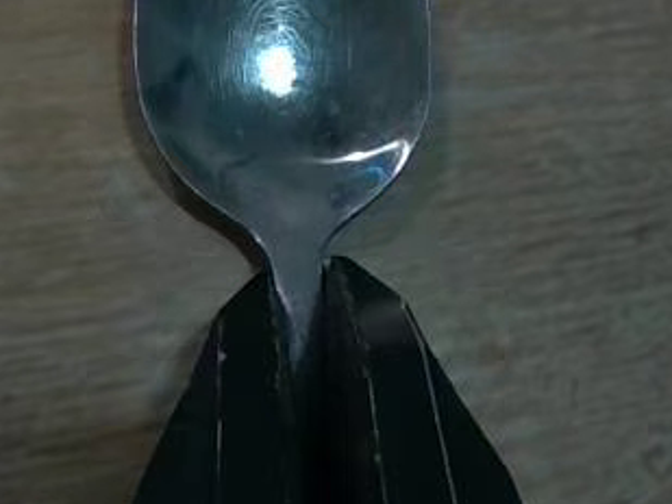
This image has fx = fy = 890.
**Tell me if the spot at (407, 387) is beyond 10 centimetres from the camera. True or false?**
False.

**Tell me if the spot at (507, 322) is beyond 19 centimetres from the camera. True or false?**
False.

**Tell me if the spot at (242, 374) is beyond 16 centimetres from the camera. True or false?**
False.

